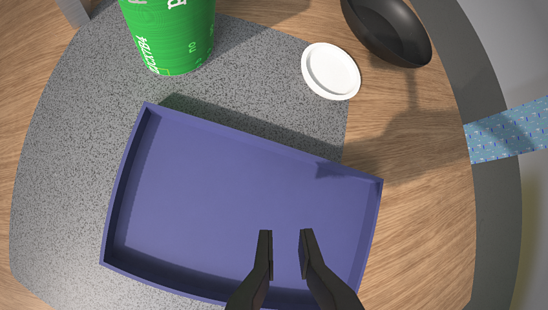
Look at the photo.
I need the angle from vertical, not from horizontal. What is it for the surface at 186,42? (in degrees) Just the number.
0
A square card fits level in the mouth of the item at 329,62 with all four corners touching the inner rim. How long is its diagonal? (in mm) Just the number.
62
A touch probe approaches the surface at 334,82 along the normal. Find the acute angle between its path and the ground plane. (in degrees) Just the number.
90
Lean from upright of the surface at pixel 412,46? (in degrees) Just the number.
44
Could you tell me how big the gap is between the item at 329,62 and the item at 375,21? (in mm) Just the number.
28
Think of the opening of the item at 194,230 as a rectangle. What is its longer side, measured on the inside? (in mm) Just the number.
221
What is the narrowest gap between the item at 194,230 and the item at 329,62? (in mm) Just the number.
65
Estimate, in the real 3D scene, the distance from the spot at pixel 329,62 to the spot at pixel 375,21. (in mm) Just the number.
142
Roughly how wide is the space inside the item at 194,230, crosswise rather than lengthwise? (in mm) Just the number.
131
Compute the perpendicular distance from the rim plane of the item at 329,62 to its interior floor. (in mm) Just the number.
8
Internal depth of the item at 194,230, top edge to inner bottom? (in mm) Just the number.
16
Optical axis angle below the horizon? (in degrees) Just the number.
72
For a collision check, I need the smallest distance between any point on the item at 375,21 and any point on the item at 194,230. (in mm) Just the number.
140
